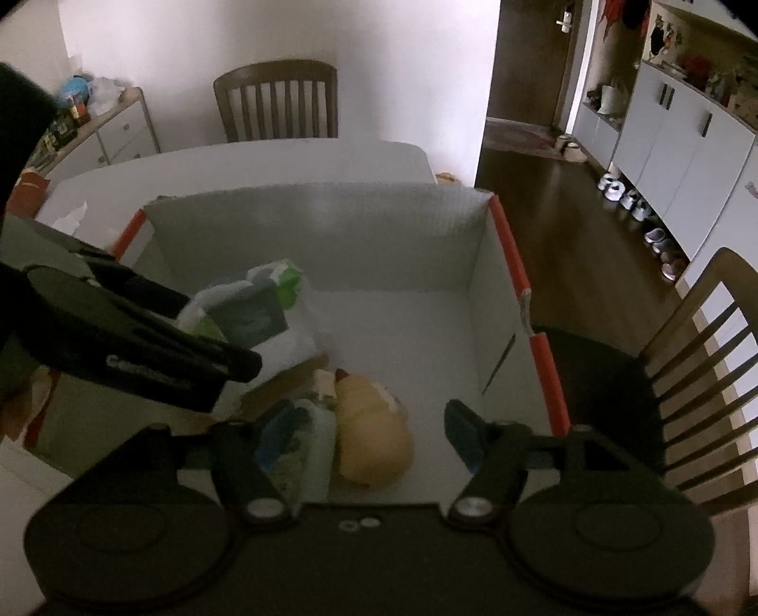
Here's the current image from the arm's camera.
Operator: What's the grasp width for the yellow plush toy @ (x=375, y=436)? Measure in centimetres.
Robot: About 4.0 cm.
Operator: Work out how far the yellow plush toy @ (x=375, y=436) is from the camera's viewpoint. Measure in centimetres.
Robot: Approximately 18.7 cm.
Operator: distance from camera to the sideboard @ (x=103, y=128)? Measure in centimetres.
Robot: Its depth is about 77.6 cm.
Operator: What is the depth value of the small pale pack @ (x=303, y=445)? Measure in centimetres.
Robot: Close to 18.5 cm.
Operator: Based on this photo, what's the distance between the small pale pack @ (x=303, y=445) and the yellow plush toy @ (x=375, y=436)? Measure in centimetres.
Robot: I'd say 4.0 cm.
